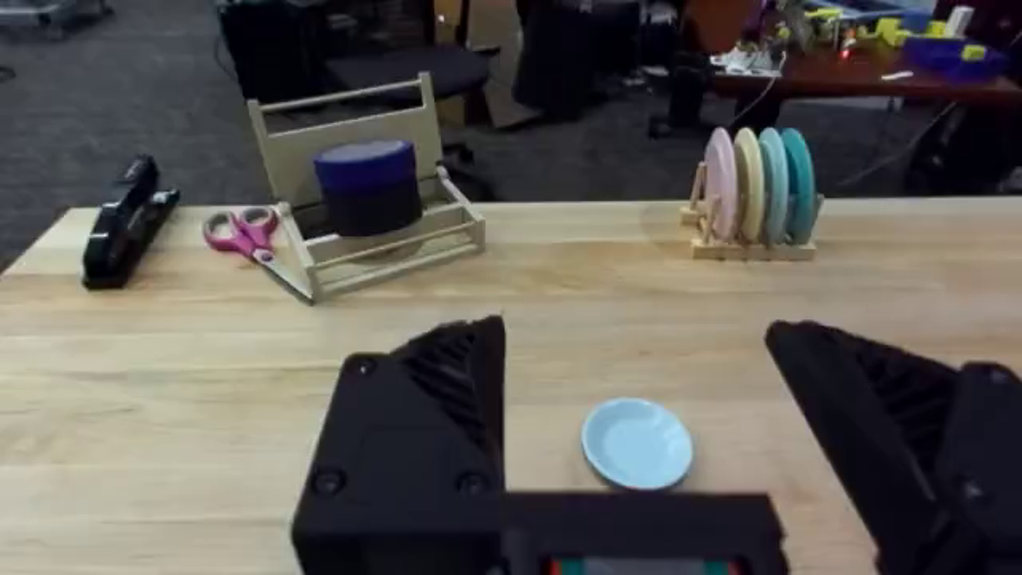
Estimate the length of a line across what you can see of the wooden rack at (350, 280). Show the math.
Physical size ≈ 18.1 cm
Edge pixels: (279, 203), (441, 153)
Size in the image = √((441 - 279)² + (203 - 153)²) = 170 px
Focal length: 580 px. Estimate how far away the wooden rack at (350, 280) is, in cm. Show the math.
Depth = focal length × physical size / size in the image = 580 × 18.1 / 170 = 61.8 cm
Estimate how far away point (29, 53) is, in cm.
409.5
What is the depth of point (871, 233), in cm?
65.5
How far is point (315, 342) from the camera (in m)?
0.519
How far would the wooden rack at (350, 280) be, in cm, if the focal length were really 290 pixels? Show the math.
Depth = focal length × physical size / size in the image = 290 × 18.1 / 170 = 30.9 cm
